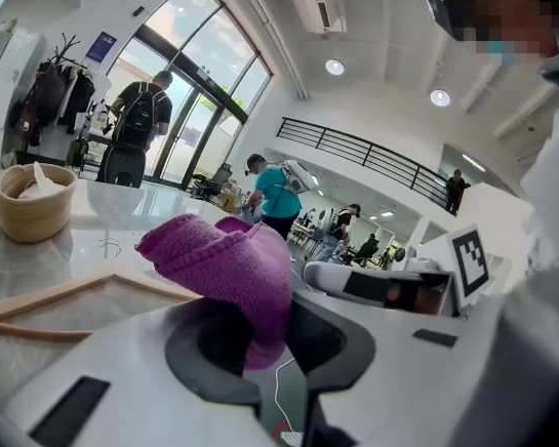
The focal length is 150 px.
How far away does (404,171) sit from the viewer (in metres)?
3.779

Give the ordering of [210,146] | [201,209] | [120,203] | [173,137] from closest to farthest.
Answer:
[120,203] → [201,209] → [173,137] → [210,146]

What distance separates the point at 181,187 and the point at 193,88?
2429mm

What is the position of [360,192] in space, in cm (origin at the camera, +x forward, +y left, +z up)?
(492.8, -275.6, 102.7)

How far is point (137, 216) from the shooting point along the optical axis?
0.370m

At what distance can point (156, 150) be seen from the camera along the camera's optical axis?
2521 mm

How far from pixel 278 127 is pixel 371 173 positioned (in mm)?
3553

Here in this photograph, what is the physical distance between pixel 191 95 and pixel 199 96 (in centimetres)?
22.7

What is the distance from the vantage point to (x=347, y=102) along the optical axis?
427.5 centimetres

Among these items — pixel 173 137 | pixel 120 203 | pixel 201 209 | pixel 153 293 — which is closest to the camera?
pixel 153 293

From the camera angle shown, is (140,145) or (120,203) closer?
(120,203)

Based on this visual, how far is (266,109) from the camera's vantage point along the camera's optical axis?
4.178m

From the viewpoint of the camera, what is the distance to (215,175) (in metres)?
3.469

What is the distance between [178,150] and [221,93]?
1789 mm

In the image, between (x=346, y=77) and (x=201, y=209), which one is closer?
(x=201, y=209)

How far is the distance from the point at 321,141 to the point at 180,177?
14.366ft

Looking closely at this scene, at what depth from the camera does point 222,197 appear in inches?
150.91

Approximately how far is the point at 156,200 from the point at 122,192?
0.474 ft

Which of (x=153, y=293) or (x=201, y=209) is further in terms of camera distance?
(x=201, y=209)

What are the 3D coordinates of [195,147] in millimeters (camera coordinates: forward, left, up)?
(3292, 2099, 1924)

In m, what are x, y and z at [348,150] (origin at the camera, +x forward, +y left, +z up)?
(4.332, -2.160, 2.230)

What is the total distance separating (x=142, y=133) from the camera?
877 mm

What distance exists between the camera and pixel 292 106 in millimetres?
4977
